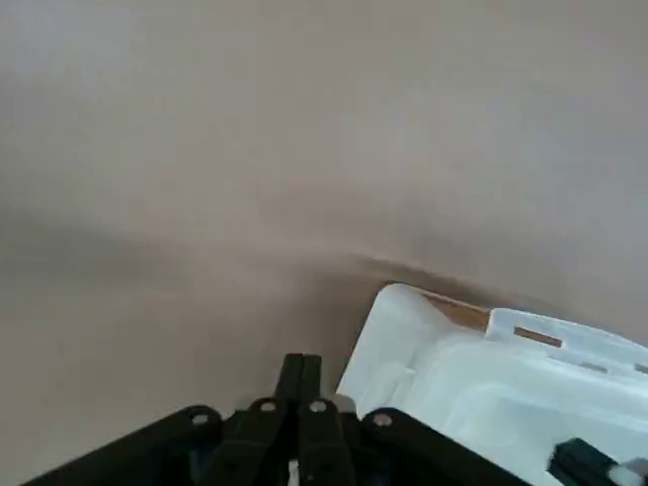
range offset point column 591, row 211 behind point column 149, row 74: 0.085 metres
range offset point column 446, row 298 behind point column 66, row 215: 0.062 metres
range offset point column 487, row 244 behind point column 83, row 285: 0.047 metres
